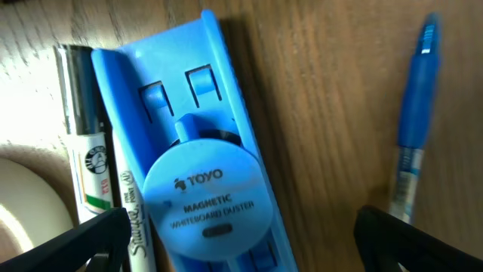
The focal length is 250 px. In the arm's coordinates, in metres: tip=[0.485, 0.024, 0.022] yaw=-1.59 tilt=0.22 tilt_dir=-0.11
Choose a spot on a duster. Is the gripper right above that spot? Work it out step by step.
Duster: at (205, 188)
Where the gripper would land: (238, 218)
Gap right in the image: about -0.013 m
Gap up in the image: about 0.013 m
Image right, in the arm's axes = (cos(yaw), sin(yaw)) = (cos(-1.59), sin(-1.59)) = (-0.019, -1.000)
Image up, in the arm's axes = (-sin(yaw), cos(yaw)) = (1.000, -0.019)
Move = gap right * image right + gap up * image up = -0.013 * (-0.019, -1.000) + 0.013 * (1.000, -0.019) = (0.013, 0.013) m
Target = tip + move = (0.485, 0.024) + (0.013, 0.013) = (0.498, 0.037) m
Distance to move = sqrt(0.013^2 + 0.013^2) = 0.018 m
Lined up (within 0.02 m)? 0.018 < 0.02, so yes
